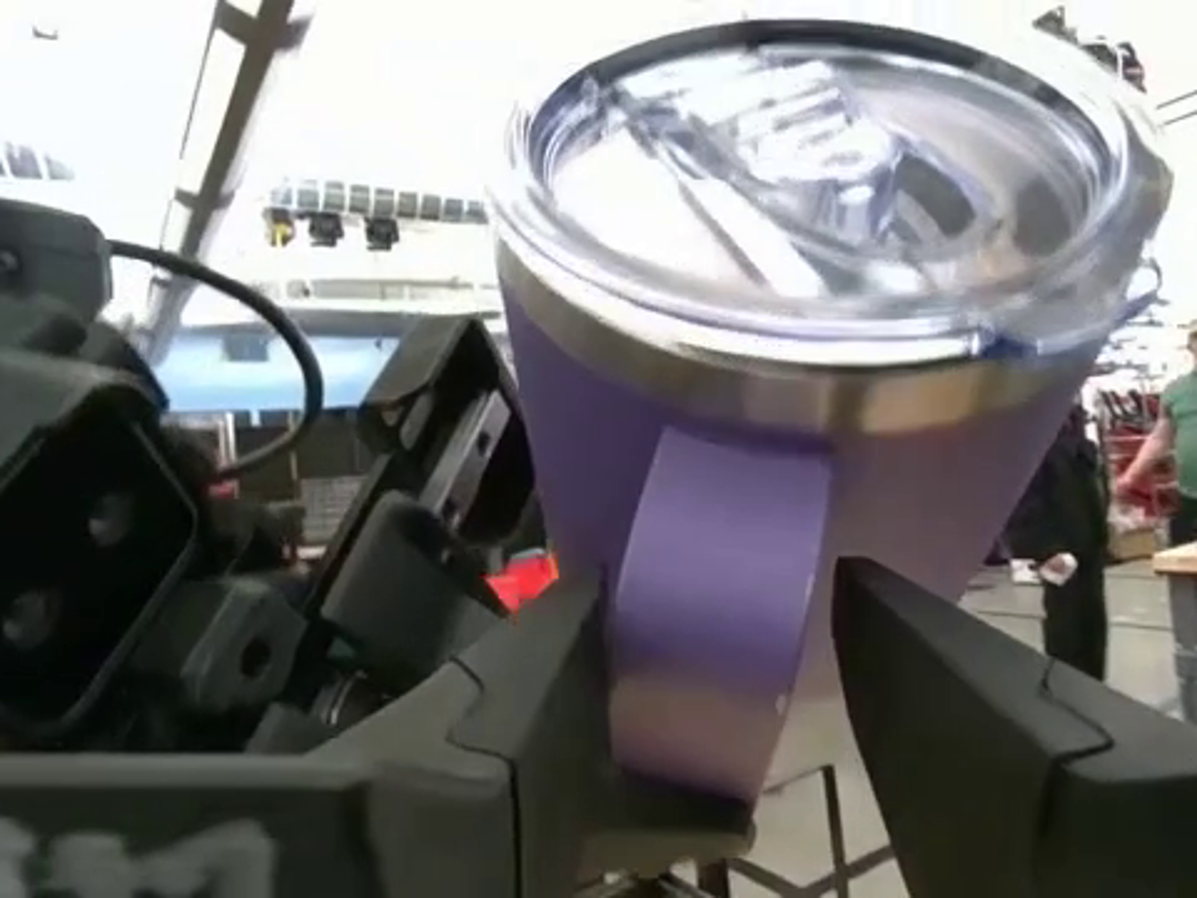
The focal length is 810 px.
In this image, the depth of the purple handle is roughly 8.8cm.
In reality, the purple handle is 2.1cm wide.
